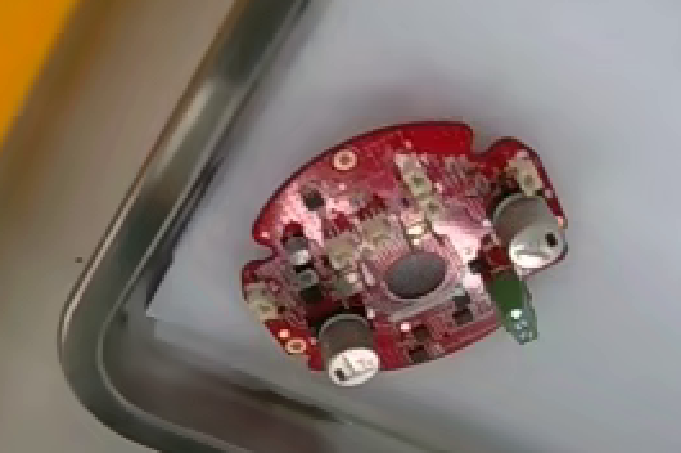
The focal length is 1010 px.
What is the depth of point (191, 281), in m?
0.30
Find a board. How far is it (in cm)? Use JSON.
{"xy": [397, 250], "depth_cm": 28.7}
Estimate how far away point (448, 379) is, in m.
0.33
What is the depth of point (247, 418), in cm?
30.8
